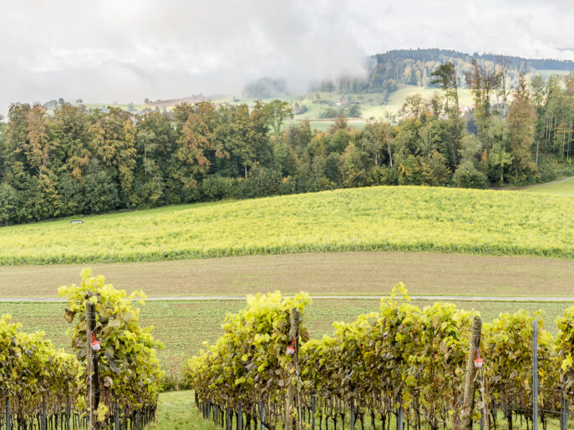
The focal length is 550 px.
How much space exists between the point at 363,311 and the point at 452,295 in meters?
6.32

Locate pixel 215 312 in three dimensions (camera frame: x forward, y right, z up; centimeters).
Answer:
(2709, -357, -482)

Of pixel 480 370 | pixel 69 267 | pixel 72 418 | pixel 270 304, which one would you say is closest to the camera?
pixel 480 370

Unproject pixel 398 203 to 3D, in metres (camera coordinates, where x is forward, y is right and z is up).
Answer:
(54.99, 11.17, 1.21)

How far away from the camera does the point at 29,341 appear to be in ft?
38.1

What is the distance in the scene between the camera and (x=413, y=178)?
3010 inches

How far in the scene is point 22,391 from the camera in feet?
37.4

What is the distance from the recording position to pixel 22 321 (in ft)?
84.6

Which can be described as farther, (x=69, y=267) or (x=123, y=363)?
(x=69, y=267)

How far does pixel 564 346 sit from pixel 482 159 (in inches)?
2861

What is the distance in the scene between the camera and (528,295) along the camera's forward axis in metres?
29.7

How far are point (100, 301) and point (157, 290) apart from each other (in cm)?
2304

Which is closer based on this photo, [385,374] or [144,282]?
[385,374]

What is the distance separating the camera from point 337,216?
51498mm

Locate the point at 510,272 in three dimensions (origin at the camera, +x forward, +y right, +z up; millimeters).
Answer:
(34277, 13717, -3520)

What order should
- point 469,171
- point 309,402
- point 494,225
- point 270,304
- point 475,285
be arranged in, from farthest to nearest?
1. point 469,171
2. point 494,225
3. point 475,285
4. point 309,402
5. point 270,304

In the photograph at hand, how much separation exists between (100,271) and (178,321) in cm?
1361

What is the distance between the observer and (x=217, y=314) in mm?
26784

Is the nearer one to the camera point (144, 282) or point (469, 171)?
point (144, 282)

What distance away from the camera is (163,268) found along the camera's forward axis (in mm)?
37196

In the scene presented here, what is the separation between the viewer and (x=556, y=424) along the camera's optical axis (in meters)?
13.0

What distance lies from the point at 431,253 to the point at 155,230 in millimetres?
24579

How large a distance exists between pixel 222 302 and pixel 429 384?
20.4 metres
